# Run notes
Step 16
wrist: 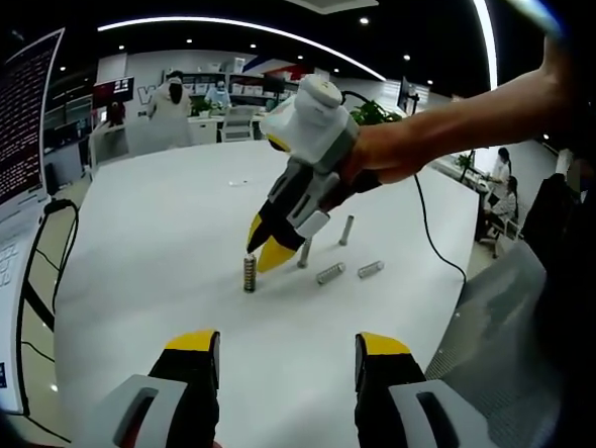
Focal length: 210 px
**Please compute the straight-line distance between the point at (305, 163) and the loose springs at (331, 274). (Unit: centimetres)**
Roughly 17.3 centimeters.

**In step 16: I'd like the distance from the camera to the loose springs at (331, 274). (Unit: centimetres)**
Roughly 31.2 centimeters.

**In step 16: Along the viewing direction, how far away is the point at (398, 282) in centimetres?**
Roughly 32.3 centimeters.

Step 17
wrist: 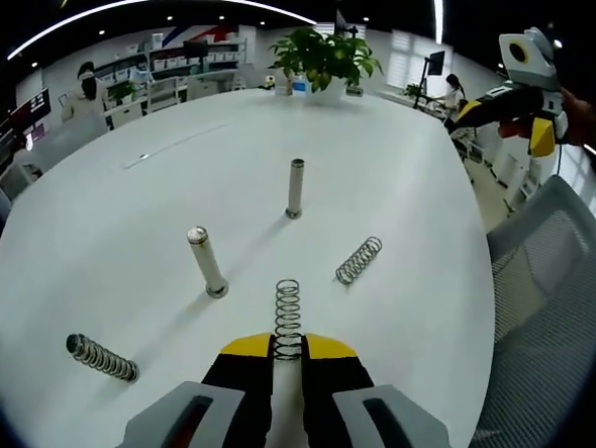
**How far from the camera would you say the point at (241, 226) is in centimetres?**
Roughly 19.7 centimeters.

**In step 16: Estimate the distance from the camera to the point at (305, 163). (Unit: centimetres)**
Roughly 21.8 centimeters.

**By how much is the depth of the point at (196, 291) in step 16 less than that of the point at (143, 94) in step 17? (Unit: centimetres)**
190.7 centimeters.

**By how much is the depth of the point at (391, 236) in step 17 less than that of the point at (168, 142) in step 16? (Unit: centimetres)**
84.2 centimeters.

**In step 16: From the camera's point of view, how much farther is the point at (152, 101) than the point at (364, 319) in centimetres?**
Roughly 137.9 centimeters.

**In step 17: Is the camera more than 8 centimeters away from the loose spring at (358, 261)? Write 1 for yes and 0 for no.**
1

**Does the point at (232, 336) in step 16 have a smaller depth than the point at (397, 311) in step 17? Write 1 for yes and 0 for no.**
0

